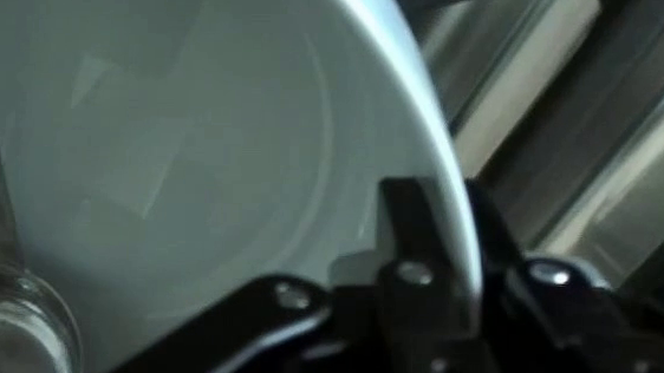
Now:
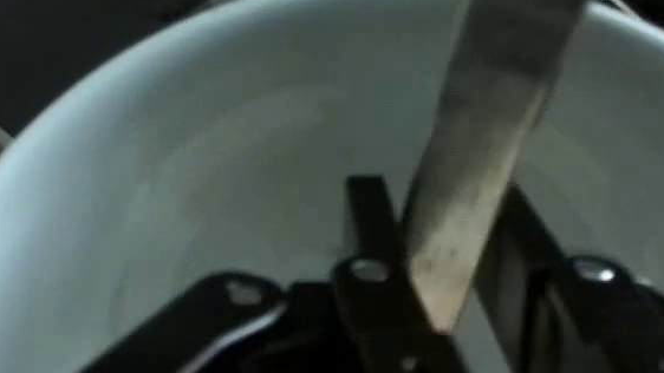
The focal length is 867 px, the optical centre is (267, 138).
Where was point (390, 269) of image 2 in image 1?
on the gripper
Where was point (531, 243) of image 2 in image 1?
on the gripper
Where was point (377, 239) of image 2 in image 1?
on the gripper
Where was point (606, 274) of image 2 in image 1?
on the gripper
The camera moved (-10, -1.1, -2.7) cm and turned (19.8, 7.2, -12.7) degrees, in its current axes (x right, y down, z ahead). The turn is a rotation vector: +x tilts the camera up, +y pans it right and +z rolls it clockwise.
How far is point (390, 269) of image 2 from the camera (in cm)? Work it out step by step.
Same point in image 1: it moves with the camera, so can't triangulate
Depth by eye ≈ 13.0 cm
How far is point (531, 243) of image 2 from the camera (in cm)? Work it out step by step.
Same point in image 1: it moves with the camera, so can't triangulate
Depth by eye ≈ 14.1 cm
